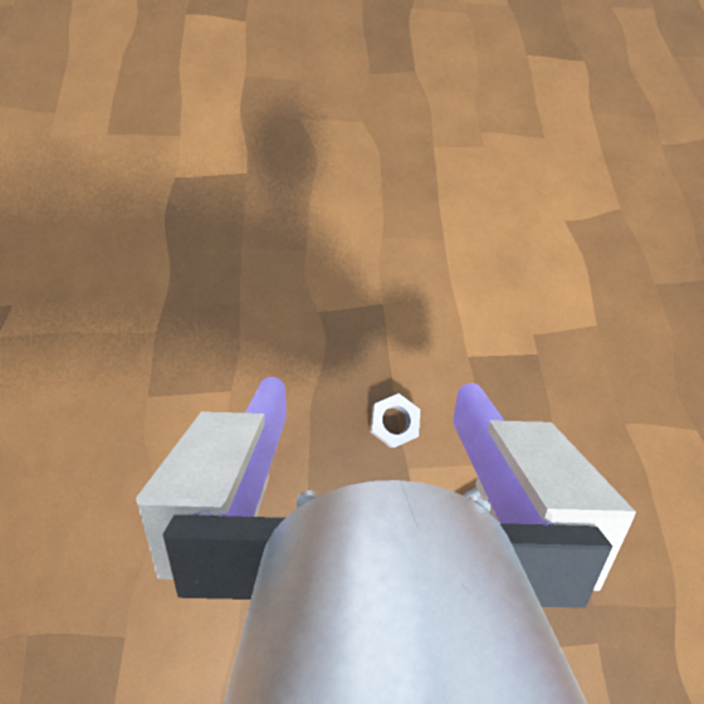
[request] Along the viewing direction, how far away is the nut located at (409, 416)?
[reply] 0.195 meters
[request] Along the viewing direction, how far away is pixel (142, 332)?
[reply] 0.211 meters
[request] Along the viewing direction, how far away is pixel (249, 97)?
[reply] 0.265 meters
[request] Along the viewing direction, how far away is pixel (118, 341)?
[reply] 0.208 meters
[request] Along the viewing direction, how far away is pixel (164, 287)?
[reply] 0.219 meters
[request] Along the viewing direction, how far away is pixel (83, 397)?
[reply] 0.198 meters
